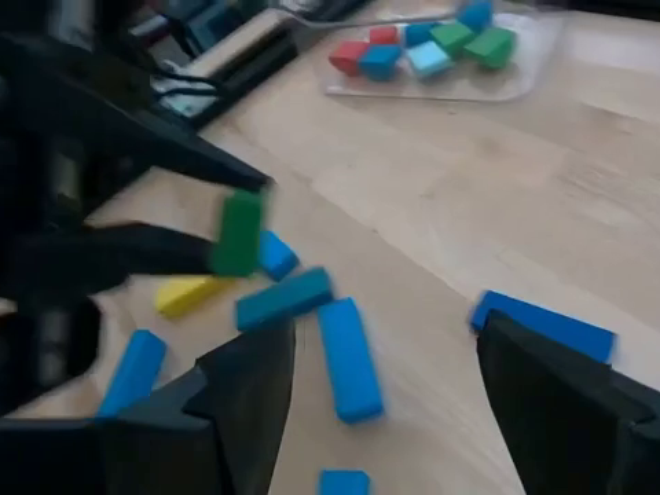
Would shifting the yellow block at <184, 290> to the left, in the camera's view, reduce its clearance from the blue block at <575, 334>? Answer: No.
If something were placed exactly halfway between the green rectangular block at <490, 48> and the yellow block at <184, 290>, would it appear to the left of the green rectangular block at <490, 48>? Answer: Yes.
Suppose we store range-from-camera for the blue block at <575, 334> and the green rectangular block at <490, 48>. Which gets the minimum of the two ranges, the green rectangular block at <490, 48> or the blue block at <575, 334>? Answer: The blue block.
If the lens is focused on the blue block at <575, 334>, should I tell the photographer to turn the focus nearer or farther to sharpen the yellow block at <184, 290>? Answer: Farther.
